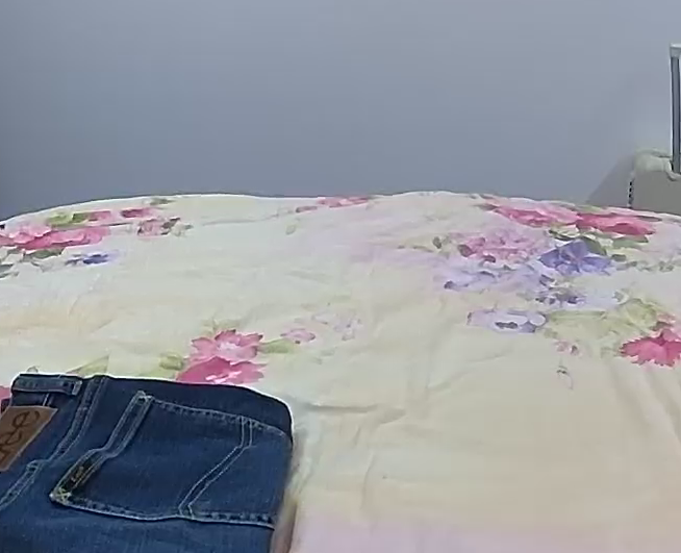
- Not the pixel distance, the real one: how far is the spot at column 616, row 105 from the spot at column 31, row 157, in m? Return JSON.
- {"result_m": 1.92}
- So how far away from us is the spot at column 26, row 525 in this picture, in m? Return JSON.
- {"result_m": 0.41}
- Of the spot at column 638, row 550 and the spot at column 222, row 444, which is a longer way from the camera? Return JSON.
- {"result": "spot at column 222, row 444"}
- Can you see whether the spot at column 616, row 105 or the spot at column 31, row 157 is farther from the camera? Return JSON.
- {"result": "spot at column 31, row 157"}
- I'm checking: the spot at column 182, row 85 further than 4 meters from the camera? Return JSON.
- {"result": false}
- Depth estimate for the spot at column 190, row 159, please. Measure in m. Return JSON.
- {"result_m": 2.49}
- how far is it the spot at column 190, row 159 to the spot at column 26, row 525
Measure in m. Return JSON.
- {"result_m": 2.16}
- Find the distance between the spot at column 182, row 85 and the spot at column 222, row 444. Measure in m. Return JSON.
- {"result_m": 2.06}
